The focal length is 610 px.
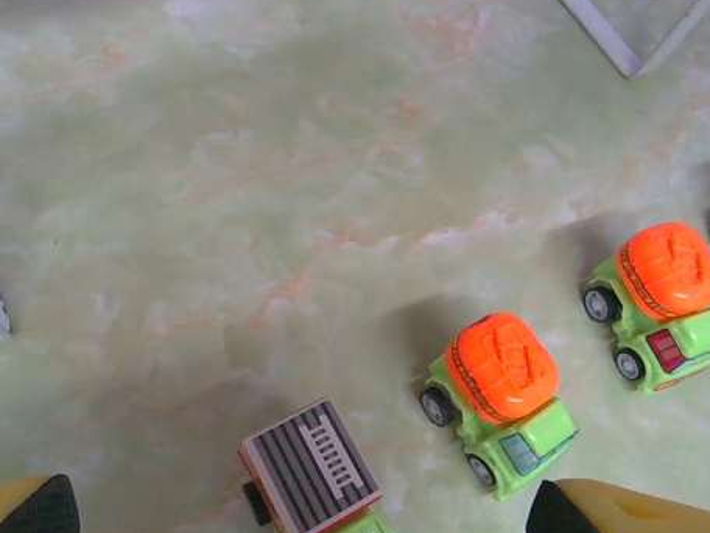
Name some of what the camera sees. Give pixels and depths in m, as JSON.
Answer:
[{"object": "grey-topped car", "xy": [315, 497], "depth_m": 0.150}, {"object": "table", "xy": [268, 139], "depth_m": 0.237}]

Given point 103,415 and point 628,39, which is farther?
point 628,39

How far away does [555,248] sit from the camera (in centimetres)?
23.9

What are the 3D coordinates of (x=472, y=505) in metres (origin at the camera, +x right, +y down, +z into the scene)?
(0.036, 0.074, 0.192)

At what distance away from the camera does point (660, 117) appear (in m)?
0.278

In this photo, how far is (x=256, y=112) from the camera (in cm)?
24.1

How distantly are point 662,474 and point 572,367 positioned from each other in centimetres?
4.3

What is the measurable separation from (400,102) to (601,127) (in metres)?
0.087

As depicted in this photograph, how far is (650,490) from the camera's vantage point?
0.673ft

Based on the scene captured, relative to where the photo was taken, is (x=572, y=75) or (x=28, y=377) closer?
(x=28, y=377)

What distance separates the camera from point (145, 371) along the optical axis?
19.1 cm

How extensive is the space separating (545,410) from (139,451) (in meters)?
0.120

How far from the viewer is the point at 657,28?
0.302 m

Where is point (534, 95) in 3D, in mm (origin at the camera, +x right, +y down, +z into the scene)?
(76, -73, 271)

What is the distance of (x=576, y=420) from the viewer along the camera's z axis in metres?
0.211

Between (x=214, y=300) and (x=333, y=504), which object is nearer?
(x=333, y=504)

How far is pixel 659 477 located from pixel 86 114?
0.788 ft

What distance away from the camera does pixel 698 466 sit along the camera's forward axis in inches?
8.33
